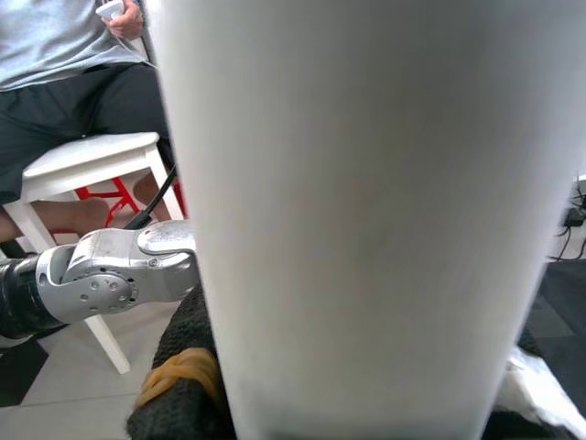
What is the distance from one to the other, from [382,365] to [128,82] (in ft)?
3.43

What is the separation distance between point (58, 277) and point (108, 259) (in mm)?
46

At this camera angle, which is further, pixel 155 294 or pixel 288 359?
pixel 155 294

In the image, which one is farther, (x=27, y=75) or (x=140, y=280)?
(x=27, y=75)

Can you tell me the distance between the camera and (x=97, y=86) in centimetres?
92.0

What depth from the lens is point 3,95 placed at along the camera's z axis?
0.85 metres

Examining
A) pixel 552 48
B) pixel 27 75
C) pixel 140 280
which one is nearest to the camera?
pixel 552 48

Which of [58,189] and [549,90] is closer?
[549,90]

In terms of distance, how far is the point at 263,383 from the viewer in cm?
6.6

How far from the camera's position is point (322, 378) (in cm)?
6.2

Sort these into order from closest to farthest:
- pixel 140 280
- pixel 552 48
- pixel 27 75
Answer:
pixel 552 48 → pixel 140 280 → pixel 27 75

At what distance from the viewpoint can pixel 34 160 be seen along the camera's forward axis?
2.953 feet

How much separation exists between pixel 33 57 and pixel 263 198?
1.07 metres

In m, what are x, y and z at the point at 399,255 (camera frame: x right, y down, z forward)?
(0.016, 0.006, 0.055)

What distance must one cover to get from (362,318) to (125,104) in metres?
1.03

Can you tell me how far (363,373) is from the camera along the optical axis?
0.201 feet

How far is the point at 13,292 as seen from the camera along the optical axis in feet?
0.89

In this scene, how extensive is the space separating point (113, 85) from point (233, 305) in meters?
1.04

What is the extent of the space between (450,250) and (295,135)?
0.03 metres

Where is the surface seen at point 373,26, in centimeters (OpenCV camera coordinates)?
(1.0, -2.5, 4.8)

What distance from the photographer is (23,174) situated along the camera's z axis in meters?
0.87

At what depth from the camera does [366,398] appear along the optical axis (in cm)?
6.3

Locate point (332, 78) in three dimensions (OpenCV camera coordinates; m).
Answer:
(0.005, -0.019, 0.050)
